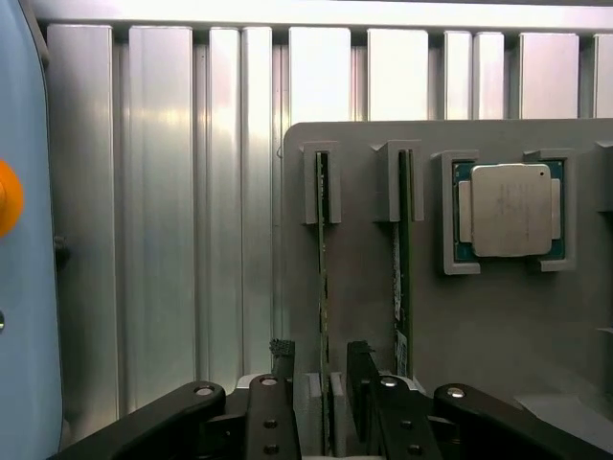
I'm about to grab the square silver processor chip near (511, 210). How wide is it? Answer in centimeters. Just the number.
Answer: 3.8
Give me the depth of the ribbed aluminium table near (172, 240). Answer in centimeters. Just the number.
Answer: 19.0
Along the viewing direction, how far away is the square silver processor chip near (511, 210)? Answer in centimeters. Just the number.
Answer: 17.4
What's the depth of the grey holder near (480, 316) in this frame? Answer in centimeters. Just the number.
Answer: 18.9
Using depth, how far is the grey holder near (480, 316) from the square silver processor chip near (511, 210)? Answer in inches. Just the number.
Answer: 2.2
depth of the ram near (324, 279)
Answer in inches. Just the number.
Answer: 6.6
